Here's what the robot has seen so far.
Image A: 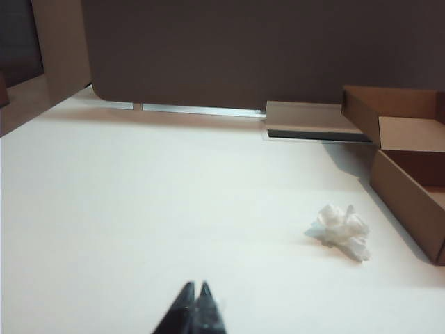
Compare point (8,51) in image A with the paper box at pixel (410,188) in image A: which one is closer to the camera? The paper box at pixel (410,188) in image A
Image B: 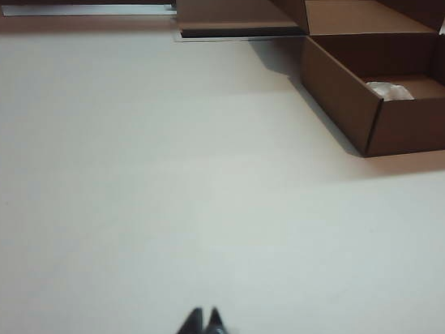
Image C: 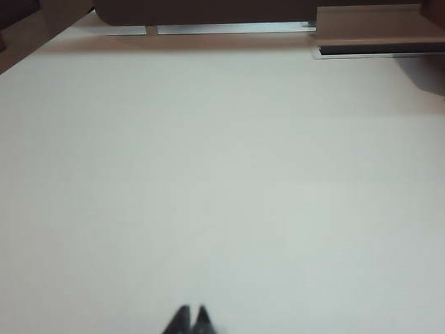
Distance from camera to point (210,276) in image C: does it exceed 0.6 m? No
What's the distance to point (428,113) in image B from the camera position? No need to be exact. 0.34 m
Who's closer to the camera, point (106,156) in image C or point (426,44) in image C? Point (106,156) in image C
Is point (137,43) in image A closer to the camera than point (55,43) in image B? No
